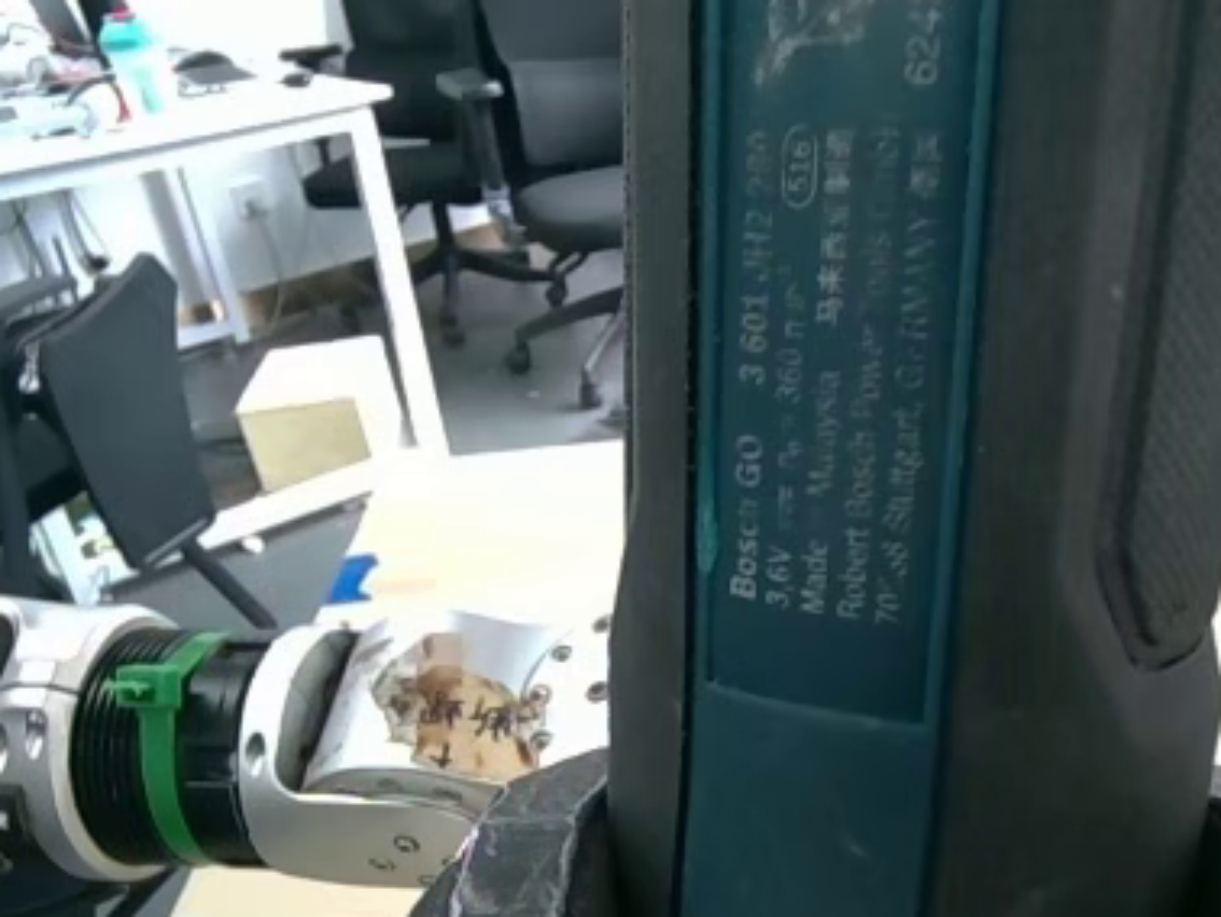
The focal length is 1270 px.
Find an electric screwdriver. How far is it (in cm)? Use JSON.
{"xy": [960, 127], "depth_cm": 5.7}
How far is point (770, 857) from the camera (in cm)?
7.0
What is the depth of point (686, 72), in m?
0.061
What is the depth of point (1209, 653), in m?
0.069
